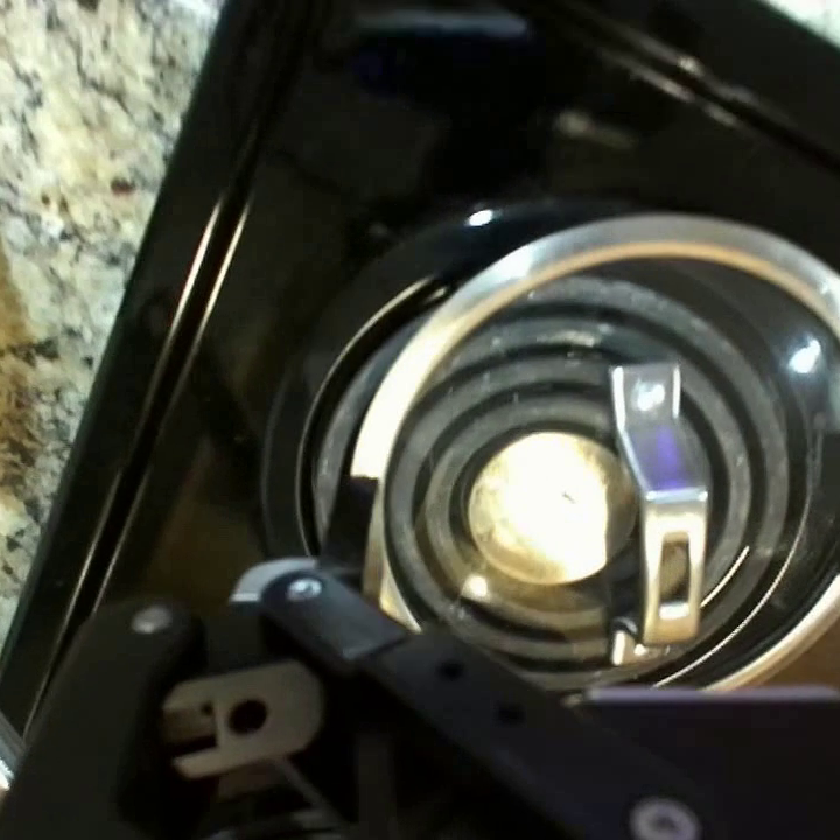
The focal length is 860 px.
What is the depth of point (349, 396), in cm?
25.9
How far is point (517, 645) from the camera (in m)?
0.288
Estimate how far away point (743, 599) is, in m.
0.282
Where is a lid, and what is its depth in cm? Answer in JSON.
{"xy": [636, 404], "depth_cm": 25.5}
